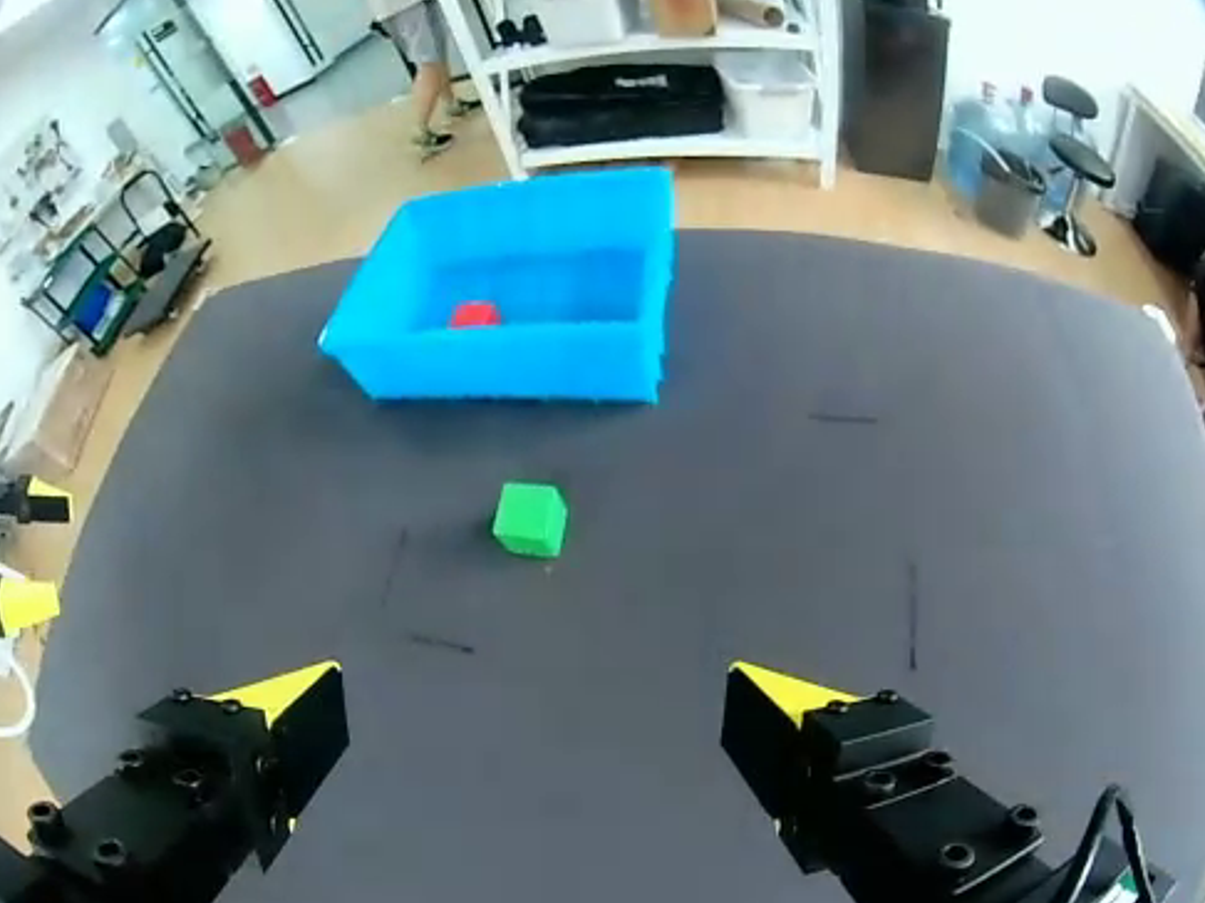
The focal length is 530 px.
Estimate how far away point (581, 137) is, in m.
1.496
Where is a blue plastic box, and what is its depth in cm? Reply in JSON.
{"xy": [566, 249], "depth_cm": 39.9}
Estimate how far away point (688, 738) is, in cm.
23.0
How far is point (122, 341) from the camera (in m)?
2.403
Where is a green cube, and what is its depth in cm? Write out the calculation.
Location: (534, 514)
Edges: (494, 520), (566, 520)
Span in the image = 566 - 494 = 72 px
Physical span ≈ 3.9 cm
Depth = focal length · physical span / span in the image = 530 · 3.9 / 72 = 28.7 cm
